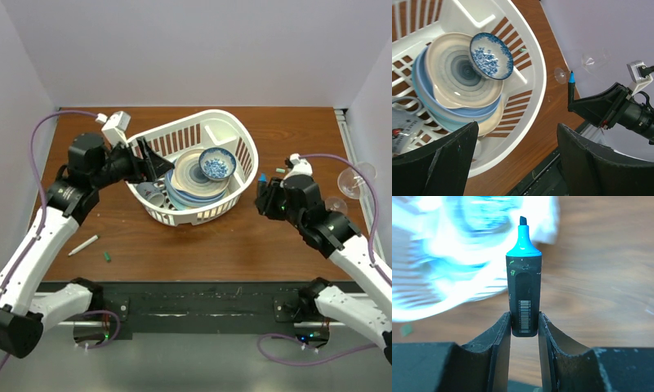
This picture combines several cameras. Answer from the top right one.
- the basket at <536, 82> left-right relation to gripper: Right.
- tool tip to the basket at <536, 82> along axis: 228 mm.
